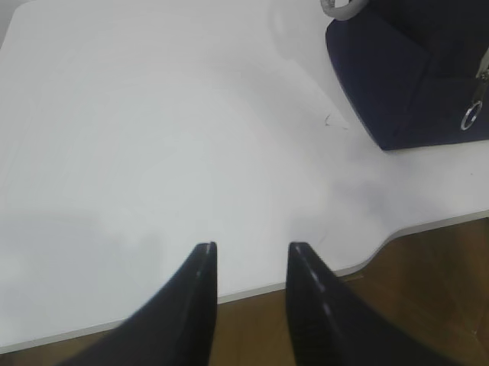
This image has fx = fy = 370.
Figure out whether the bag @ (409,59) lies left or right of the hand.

Right.

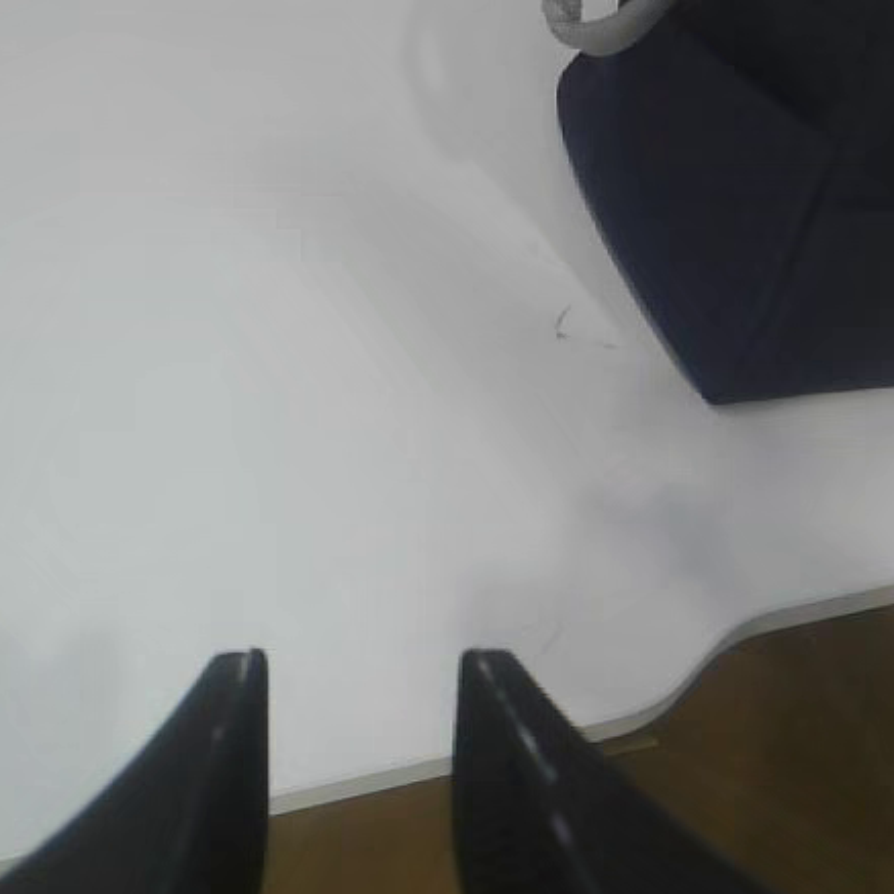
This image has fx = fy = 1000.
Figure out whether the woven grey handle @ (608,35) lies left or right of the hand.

Right.

